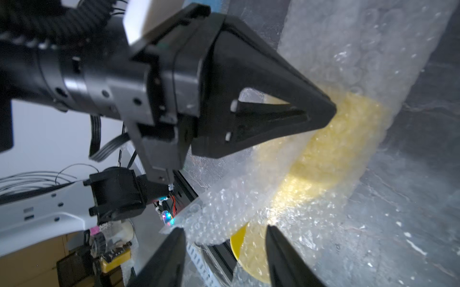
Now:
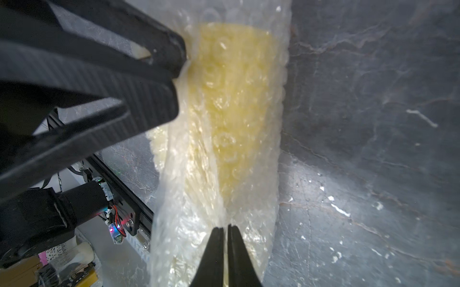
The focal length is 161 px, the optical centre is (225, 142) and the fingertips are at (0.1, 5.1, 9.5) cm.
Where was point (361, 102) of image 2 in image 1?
[453, 158]
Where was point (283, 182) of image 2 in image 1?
[358, 210]
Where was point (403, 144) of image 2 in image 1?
out of view
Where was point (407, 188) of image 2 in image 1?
out of view
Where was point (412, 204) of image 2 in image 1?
out of view
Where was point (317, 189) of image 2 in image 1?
[393, 223]
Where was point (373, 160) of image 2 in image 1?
[458, 209]
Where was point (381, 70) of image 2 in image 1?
out of view
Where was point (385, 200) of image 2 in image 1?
out of view
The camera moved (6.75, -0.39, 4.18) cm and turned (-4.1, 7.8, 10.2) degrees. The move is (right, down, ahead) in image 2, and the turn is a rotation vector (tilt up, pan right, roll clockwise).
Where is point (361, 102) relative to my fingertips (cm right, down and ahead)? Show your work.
Same point in image 1: (453, 158)
Lens distortion: small
Without the rotation = (453, 158) rotated by (4.1, -7.8, -10.2) degrees = (397, 112)
Parallax in x = 397 − 361 = 36 px
Pixels from centre = 397 − 225 = 172 px
Depth = (focal length × move right − pixels from centre × move ahead) / parallax = (161 × 6.75 − 172 × 4.18) / 36 = (1086.75 − 718.96) / 36 = 367.79 / 36 = 10.2 cm
Right of the camera ≈ 8.7 cm
Down from the camera ≈ -2.4 cm
From the fingertips = (right, down, depth) − fingertips = (8.7, -2.4, 10.2) − (0.1, 5.1, 9.5) = (8.6, -7.5, 0.7) cm
Between the fingers? no
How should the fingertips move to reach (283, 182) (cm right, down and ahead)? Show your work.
Same point in image 1: (358, 210)
Lens distortion: small
Without the rotation = (358, 210) rotated by (4.1, -7.8, -10.2) degrees = (330, 171)
Parallax in x = 330 − 283 = 47 px
Pixels from centre = 330 − 225 = 105 px
Depth = (focal length × move right − pixels from centre × move ahead) / parallax = (161 × 6.75 − 105 × 4.18) / 47 = (1086.75 − 438.9) / 47 = 647.85 / 47 = 13.8 cm
Right of the camera ≈ 5.0 cm
Down from the camera ≈ 3.2 cm
From the fingertips = (right, down, depth) − fingertips = (5.0, 3.2, 13.8) − (0.1, 5.1, 9.5) = (4.9, -1.9, 4.3) cm
Between the fingers? no
